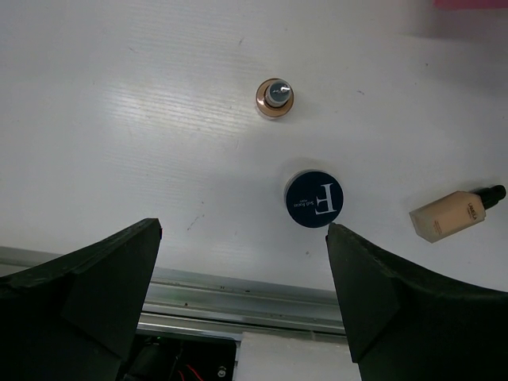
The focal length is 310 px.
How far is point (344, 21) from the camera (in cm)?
33.0
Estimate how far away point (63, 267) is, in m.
0.086
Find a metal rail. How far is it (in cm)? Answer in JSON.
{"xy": [239, 290], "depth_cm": 38.8}
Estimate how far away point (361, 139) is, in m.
0.353
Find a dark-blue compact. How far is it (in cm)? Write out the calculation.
Position in the image: (314, 198)
Opposite edges: (284, 198), (343, 198)
Size in the image = 343 - 284 = 59 px
Real size ~ 6.4 cm
Distance = focal length * real size / size in the image = 310 * 6.4 / 59 = 33.6 cm
